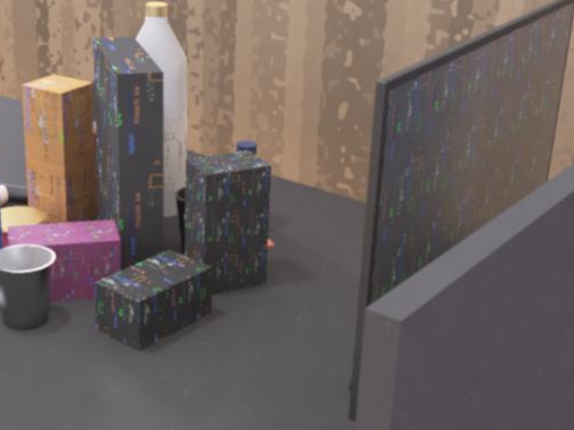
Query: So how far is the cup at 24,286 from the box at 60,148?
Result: 0.30m
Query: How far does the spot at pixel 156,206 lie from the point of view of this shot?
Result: 1.31m
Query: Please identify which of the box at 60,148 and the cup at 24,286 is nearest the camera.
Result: the cup
